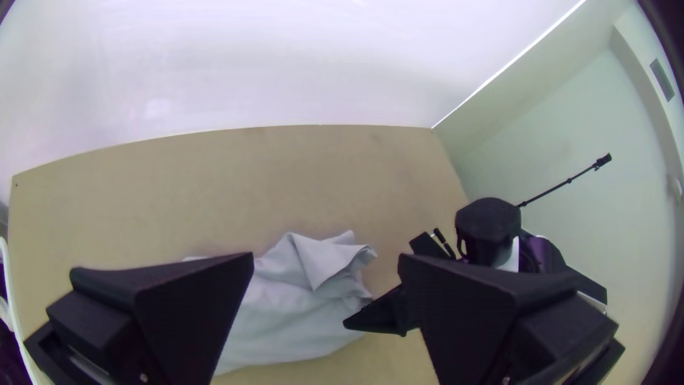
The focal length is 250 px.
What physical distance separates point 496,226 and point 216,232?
379 mm

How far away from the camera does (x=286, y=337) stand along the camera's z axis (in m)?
0.314

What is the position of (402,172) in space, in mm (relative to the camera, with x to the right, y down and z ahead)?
(204, -64, 619)

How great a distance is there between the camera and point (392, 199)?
563mm

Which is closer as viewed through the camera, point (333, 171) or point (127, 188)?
point (127, 188)

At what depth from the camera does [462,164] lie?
6.239ft

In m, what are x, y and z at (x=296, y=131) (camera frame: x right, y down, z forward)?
(-0.062, -0.142, 0.517)

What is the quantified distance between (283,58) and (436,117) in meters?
0.818

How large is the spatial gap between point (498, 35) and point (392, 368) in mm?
986

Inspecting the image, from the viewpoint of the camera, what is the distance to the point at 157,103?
42.0 centimetres

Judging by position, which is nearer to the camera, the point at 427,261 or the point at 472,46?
the point at 427,261

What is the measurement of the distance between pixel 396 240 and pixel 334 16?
492 mm

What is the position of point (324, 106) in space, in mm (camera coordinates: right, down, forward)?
(-1, -265, 687)

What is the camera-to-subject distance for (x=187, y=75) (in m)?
0.396

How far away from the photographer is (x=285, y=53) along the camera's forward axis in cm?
45.4

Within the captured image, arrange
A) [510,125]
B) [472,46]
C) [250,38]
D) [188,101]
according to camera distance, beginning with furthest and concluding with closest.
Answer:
[510,125]
[472,46]
[188,101]
[250,38]

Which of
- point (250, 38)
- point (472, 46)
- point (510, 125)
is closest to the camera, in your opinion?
point (250, 38)

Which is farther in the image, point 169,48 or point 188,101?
point 188,101

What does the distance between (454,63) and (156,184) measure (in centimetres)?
88.0

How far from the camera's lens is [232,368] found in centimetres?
28.4

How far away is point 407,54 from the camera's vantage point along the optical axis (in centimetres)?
56.4

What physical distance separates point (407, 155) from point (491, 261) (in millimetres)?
501

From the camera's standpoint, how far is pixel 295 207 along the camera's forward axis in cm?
44.4
